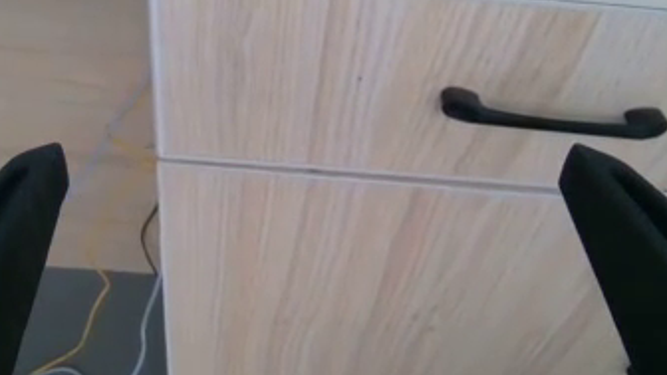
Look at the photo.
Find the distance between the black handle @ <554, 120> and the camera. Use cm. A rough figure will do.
About 37 cm.
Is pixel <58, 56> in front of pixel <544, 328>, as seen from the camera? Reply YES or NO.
NO.
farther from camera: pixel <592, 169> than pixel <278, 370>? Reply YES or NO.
NO.
